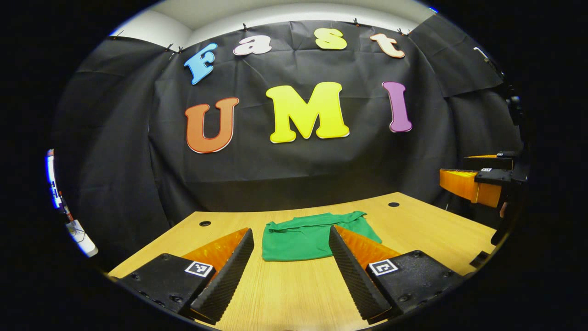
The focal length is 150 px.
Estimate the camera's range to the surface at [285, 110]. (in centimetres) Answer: 58.2 centimetres
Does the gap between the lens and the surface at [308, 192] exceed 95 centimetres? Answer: no
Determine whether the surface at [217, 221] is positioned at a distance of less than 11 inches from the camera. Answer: no
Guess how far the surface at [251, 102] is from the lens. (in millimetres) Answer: 577 millimetres
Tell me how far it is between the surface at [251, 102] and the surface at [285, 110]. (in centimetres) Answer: 16.2 centimetres
